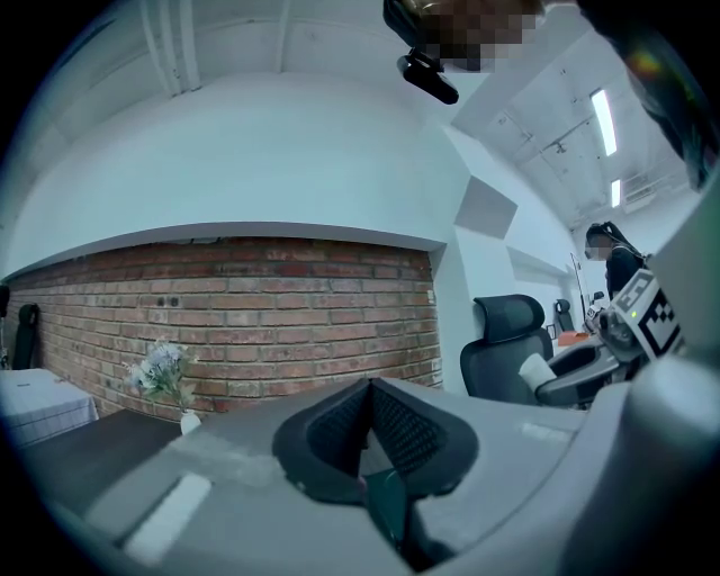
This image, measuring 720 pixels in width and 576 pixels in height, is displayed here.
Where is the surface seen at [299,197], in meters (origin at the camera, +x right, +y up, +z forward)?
(-0.200, 0.294, 0.476)

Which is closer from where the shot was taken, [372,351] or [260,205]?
[260,205]

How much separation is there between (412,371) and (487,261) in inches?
22.21

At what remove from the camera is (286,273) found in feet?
1.80

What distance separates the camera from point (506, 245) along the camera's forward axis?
2.552 feet

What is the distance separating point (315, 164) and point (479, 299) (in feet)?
2.42

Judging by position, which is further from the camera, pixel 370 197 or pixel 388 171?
pixel 388 171

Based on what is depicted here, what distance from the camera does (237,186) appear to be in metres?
0.42

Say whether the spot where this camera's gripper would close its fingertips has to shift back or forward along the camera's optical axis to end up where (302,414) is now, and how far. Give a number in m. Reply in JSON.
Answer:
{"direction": "back", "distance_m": 0.048}

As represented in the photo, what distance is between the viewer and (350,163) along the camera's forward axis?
571mm

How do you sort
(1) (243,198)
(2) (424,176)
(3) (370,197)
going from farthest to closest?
1. (2) (424,176)
2. (3) (370,197)
3. (1) (243,198)

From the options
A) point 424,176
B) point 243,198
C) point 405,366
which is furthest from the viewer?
point 424,176

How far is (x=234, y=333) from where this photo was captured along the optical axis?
456mm

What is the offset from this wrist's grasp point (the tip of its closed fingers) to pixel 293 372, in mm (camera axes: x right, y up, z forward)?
(-234, -213, 382)

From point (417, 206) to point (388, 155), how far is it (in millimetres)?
296

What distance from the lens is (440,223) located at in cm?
65.6

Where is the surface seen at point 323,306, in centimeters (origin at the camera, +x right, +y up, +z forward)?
(-13.6, -5.5, 56.8)

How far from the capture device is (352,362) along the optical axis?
0.56 metres

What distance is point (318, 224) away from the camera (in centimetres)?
48.1

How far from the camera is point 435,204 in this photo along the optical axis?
26.17 inches

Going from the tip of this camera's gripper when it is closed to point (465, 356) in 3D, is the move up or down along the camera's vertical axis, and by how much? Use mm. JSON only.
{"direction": "down", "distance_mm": 137}

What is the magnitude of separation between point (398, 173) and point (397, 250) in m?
0.34

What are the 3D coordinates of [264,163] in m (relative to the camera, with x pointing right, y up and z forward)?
(-0.342, 0.443, 0.460)

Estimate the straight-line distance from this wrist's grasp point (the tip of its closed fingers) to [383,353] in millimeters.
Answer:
527

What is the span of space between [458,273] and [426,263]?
0.18 m

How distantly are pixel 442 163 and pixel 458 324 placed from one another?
2.301 feet
